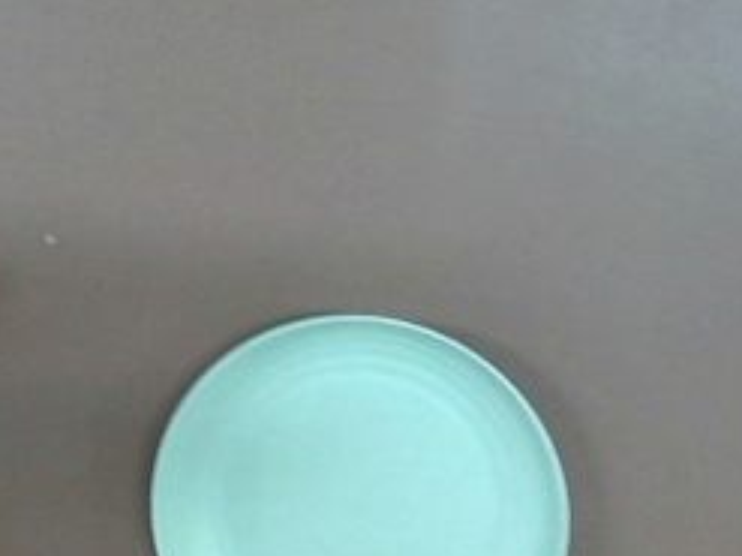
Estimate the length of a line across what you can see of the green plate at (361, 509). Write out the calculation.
True size ≈ 22.4 cm
Edges: (154, 513), (569, 513)
Apparent size = 569 − 154 = 415 px
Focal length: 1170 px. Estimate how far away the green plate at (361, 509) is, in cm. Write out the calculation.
Distance from the camera = focal length × true size / apparent size = 1170 × 22.4 / 415 = 63.2 cm
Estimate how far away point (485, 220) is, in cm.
61.2
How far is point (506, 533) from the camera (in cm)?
63.1
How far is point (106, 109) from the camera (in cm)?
62.8
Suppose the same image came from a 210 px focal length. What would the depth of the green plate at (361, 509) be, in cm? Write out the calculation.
Distance from the camera = focal length × true size / apparent size = 210 × 22.4 / 415 = 11.3 cm
